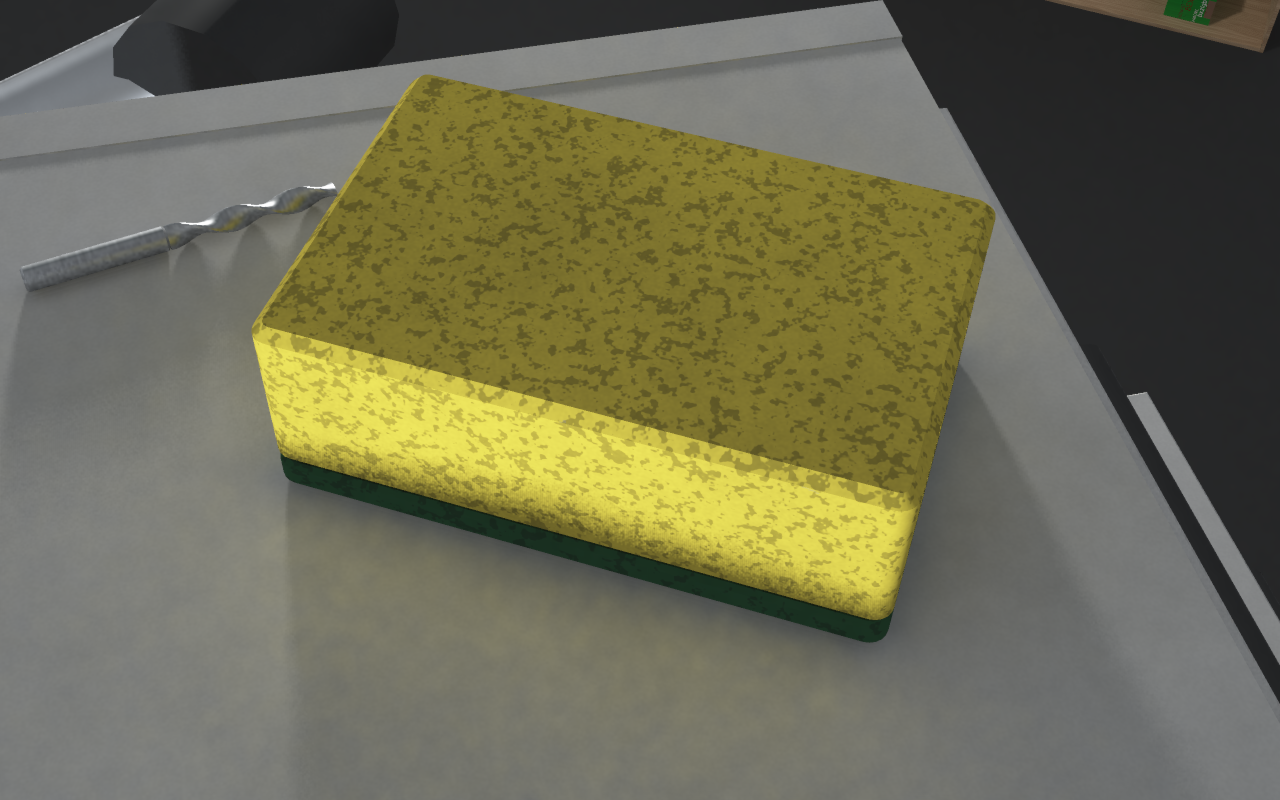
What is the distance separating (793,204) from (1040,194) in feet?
6.425

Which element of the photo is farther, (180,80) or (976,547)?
(180,80)

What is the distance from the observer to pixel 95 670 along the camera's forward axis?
0.892ft

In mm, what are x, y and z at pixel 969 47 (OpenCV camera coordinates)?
(473, -506, 2368)

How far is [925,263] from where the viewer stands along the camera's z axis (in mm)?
281

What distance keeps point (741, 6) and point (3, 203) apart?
2162 mm

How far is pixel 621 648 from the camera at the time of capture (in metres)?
0.277

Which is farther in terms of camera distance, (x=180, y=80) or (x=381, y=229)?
(x=180, y=80)

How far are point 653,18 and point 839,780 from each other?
2220 millimetres

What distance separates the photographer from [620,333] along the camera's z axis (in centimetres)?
26.9

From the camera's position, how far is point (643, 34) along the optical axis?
0.384 m

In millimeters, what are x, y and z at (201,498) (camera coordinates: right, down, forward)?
(-78, 18, 295)

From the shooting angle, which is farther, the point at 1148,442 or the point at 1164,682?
the point at 1148,442

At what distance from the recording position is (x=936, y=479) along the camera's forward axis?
30.2 centimetres

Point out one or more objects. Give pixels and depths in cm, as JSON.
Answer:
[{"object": "sponge", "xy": [629, 349], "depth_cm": 26.7}]

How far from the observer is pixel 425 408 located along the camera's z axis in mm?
268

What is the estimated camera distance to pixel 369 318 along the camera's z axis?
27.0 centimetres
